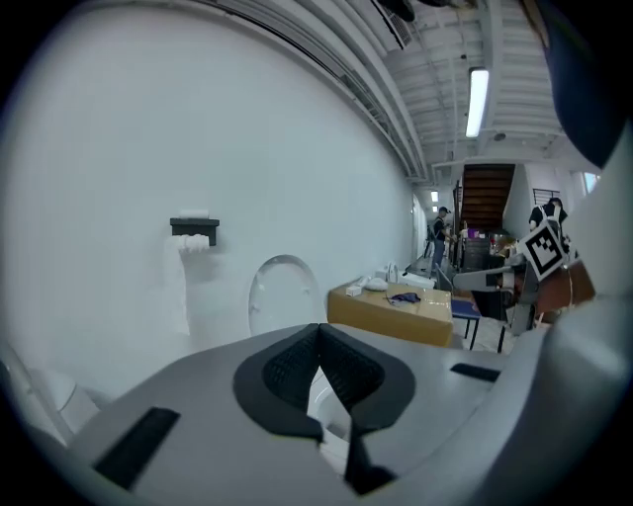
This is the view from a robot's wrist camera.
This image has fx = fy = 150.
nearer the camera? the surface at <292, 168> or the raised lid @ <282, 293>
The raised lid @ <282, 293>.
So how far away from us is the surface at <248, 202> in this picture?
63 cm.
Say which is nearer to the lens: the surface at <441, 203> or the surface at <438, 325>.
The surface at <438, 325>.
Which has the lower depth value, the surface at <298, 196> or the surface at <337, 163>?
The surface at <298, 196>.
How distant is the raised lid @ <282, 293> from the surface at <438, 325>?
77 cm.
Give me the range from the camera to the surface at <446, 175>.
268 cm.
